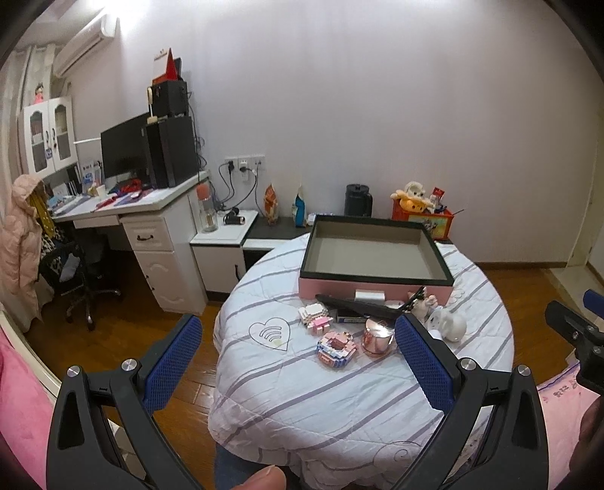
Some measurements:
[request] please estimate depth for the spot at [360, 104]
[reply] About 106.5 cm
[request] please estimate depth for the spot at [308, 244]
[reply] About 46.8 cm
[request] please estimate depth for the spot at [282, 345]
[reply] About 32.6 cm
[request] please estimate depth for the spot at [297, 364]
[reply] About 29.7 cm
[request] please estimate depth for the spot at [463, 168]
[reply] About 114.9 cm
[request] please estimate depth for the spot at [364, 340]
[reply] About 30.6 cm
